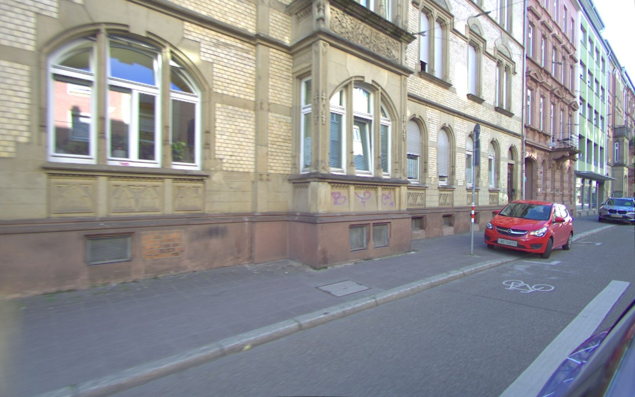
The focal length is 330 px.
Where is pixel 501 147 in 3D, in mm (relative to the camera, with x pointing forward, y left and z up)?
(15576, -8925, 2150)

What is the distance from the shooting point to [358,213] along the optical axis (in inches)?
290

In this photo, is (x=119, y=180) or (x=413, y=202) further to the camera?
(x=413, y=202)

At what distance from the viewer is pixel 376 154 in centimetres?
803

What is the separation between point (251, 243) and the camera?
6.80m

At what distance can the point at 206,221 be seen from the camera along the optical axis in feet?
20.1

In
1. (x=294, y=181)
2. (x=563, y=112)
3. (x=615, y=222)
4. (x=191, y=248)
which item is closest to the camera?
(x=191, y=248)

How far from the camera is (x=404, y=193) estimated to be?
338 inches

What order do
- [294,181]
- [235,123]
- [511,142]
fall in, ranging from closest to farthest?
[235,123] < [294,181] < [511,142]

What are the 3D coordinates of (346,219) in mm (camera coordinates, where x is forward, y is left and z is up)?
(7025, -720, -513)

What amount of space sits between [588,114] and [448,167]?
22645 millimetres

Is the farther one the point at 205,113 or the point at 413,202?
the point at 413,202

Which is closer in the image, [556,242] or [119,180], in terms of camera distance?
[119,180]

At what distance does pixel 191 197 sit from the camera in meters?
6.15

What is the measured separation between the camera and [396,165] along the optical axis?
8515 millimetres

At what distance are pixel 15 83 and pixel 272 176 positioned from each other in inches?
168

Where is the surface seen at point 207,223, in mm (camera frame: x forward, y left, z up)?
(6206, 1999, -515)

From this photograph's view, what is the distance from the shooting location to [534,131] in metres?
18.6

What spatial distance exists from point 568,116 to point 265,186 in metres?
25.4

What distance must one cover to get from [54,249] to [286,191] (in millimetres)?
4158

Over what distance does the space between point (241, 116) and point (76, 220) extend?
132 inches

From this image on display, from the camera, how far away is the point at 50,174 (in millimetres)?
4765

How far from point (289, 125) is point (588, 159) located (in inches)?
1189
